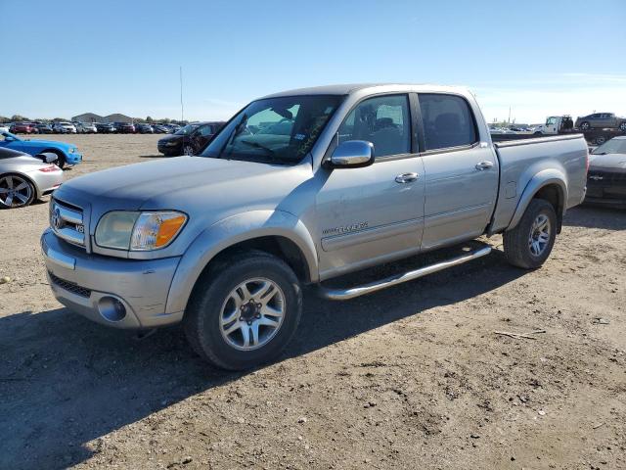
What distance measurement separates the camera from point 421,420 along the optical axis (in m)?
2.96

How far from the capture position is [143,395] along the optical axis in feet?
10.6

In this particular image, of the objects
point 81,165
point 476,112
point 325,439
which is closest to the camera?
point 325,439

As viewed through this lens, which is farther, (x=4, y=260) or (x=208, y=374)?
(x=4, y=260)

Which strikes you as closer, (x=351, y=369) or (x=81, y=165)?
(x=351, y=369)

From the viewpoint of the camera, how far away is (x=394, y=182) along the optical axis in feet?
13.3

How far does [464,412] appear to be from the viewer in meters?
3.04

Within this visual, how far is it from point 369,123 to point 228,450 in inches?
105

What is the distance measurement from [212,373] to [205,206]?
3.85 ft

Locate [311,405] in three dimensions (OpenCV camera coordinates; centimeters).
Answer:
(-1, 105, 311)

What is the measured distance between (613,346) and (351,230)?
223 cm

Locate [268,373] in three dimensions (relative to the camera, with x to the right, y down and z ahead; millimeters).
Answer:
(-307, 955, 3498)

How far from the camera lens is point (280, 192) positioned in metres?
3.47

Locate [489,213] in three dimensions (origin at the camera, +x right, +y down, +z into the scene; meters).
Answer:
(1.74, -0.21, 5.00)

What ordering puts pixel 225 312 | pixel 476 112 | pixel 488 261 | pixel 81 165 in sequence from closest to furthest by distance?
pixel 225 312, pixel 476 112, pixel 488 261, pixel 81 165

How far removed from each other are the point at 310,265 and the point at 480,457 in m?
1.66

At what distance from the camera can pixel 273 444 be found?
2754 mm

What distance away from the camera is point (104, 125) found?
67.8 metres

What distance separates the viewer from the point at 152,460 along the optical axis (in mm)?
2631

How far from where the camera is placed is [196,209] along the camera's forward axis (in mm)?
3125

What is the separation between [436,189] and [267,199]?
1.69m

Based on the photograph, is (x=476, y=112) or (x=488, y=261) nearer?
(x=476, y=112)

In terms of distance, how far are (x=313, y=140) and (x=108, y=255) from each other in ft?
5.49
